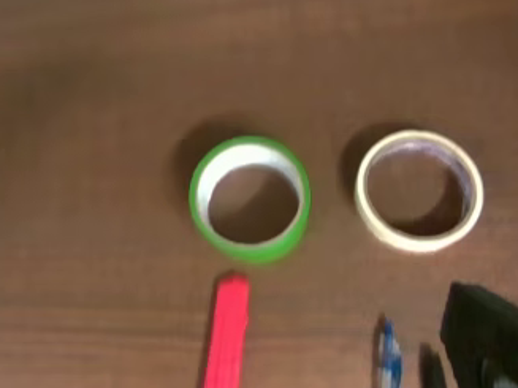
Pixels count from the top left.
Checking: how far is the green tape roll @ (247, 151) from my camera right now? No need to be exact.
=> 0.41 m
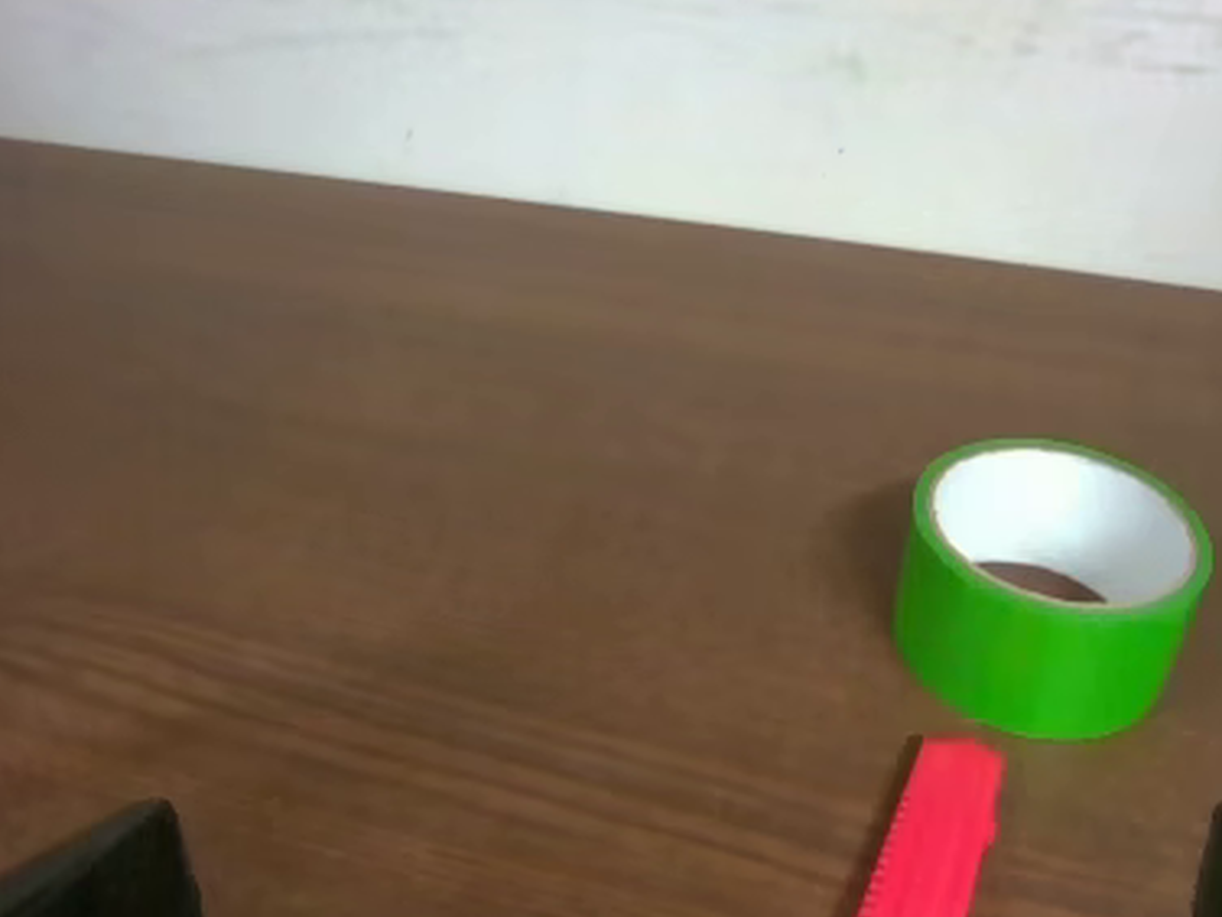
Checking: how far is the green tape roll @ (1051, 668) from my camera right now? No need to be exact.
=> 0.30 m
